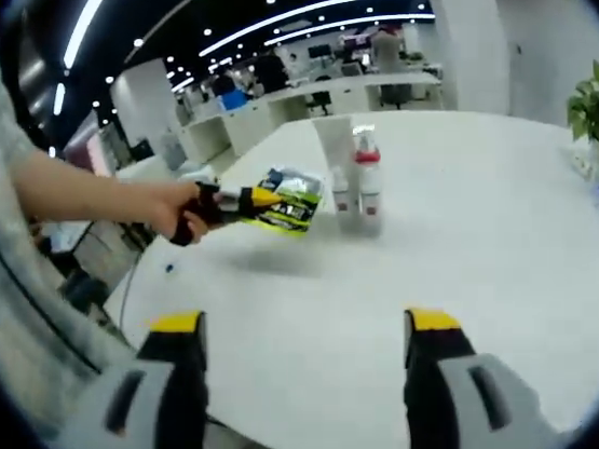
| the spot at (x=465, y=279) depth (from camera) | 26.9cm. |
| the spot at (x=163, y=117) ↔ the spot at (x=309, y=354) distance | 485.5cm. |
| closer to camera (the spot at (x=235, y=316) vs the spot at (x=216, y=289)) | The spot at (x=235, y=316). |
